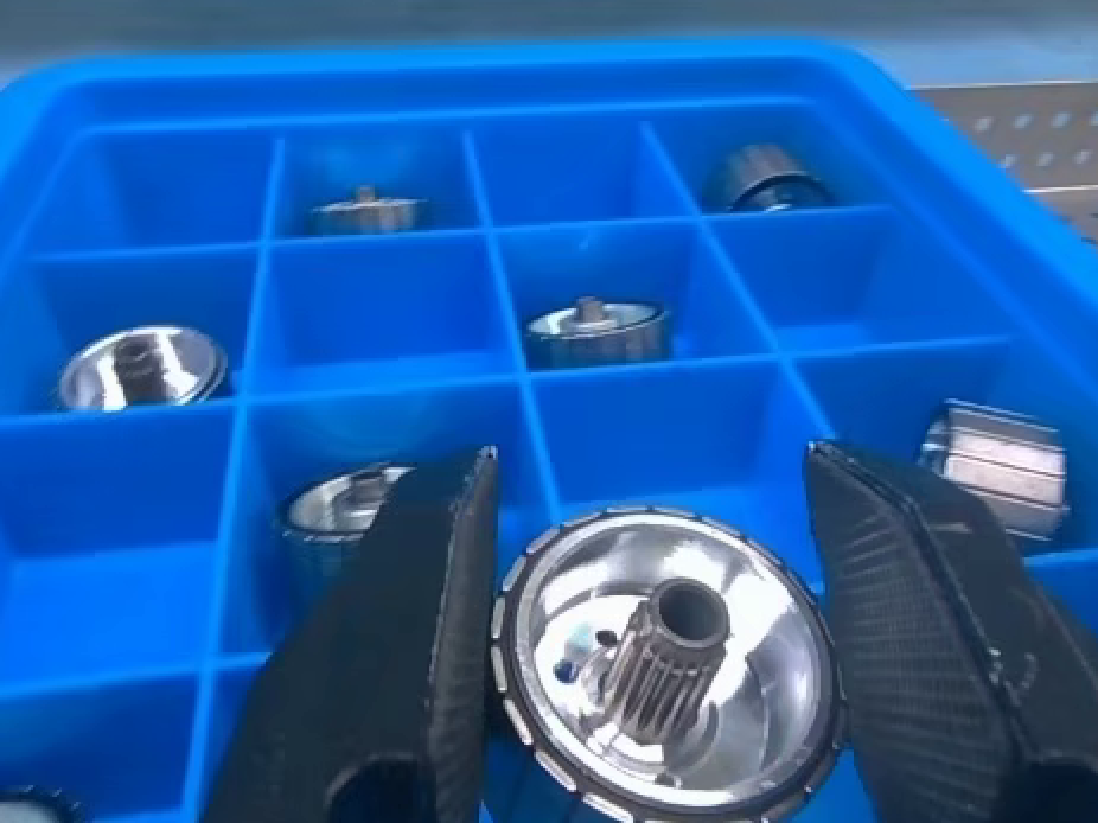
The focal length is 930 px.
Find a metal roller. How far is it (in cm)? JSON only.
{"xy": [662, 658], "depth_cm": 9.4}
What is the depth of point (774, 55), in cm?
26.1
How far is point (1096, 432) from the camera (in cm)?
17.1
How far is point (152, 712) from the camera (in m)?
0.131
